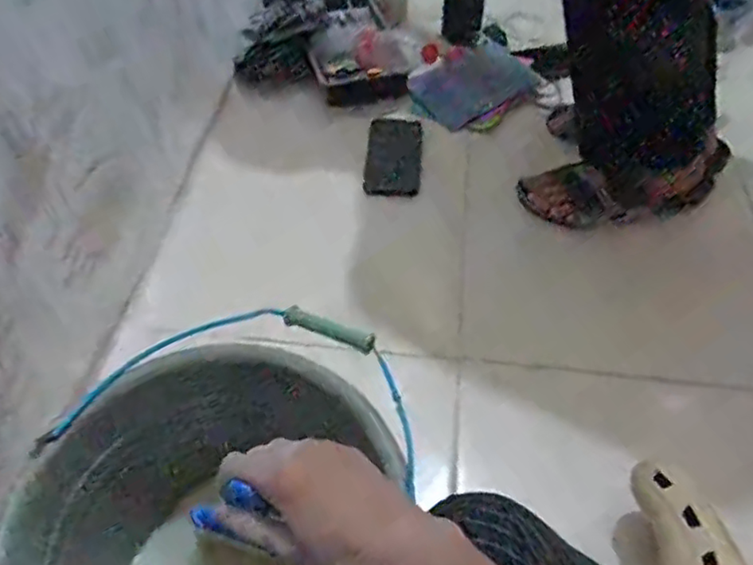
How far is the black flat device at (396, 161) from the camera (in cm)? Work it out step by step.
Edges: (393, 118), (393, 196)
Physical size: about 11.7 cm
Apparent size = 196 - 118 = 78 px
Focal length: about 620 px
Distance = focal length * physical size / apparent size = 620 * 11.7 / 78 = 93.0 cm
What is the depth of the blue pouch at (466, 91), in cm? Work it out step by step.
Edges: (422, 116), (527, 62)
Physical size: about 20.3 cm
Apparent size = sqrt((527 - 422)^2 + (116 - 62)^2) = 118 px
Distance = focal length * physical size / apparent size = 620 * 20.3 / 118 = 106.7 cm
